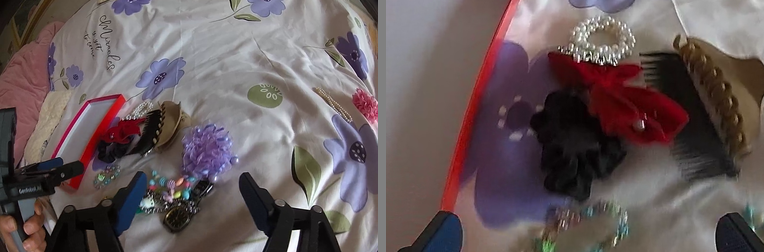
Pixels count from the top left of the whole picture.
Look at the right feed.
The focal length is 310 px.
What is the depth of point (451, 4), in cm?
27.0
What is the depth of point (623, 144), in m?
0.22
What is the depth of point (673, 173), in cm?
21.3
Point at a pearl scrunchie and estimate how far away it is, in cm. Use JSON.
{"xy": [602, 40], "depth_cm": 27.6}
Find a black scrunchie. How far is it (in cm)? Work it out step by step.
Location: (574, 148)
Edges: (537, 112), (597, 180)
Span in pixels = √((597 − 537)² + (180 − 112)²) = 91 px
Real span ≈ 6.1 cm
Depth = focal length × real span ÷ span in pixels = 310 × 6.1 ÷ 91 = 20.8 cm
